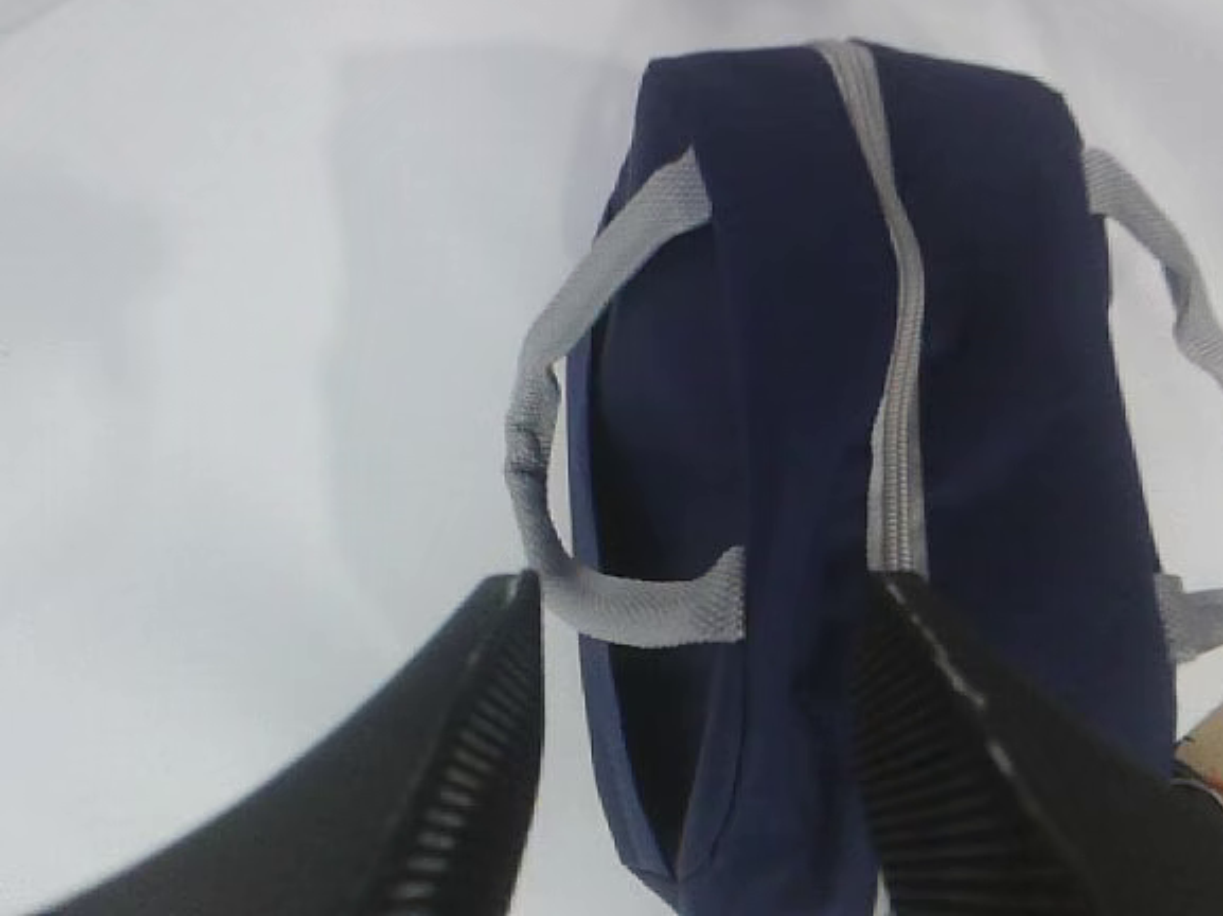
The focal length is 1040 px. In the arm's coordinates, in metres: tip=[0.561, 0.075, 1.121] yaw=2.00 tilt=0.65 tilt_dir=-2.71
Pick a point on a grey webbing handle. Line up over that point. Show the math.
Grey webbing handle: pixel (1202, 620)
Going straight down, the gripper lands at: (686, 666)
Gap right in the image ≈ 0.137 m
Gap up in the image ≈ 0.012 m
Image right, in the arm's axes = (cos(yaw), sin(yaw)) = (cos(2.00), sin(2.00)) = (-0.416, 0.909)
Image up, in the arm's axes = (-sin(yaw), cos(yaw)) = (-0.909, -0.416)
Move = gap right · image right + gap up · image up = 0.137 · (-0.416, 0.909) + 0.012 · (-0.909, -0.416) = (-0.068, 0.120) m
Target = tip + move = (0.561, 0.075) + (-0.068, 0.120) = (0.493, 0.195) m
Length of the move = √((-0.068)² + 0.120²) = 0.138 m
Lined up before the move (within 0.02 m)? 0.138 ≥ 0.02, so no
